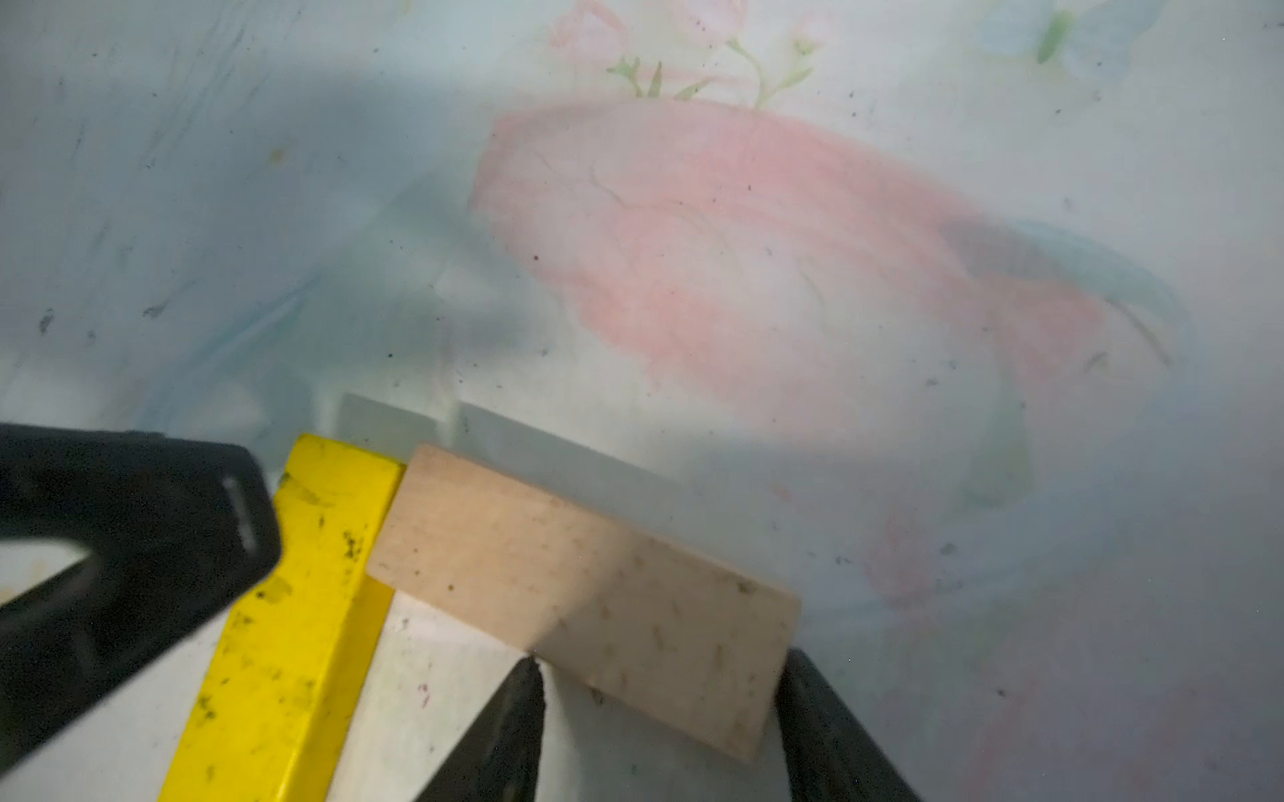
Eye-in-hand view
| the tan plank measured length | 8.8 cm. |
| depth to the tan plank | 8.9 cm. |
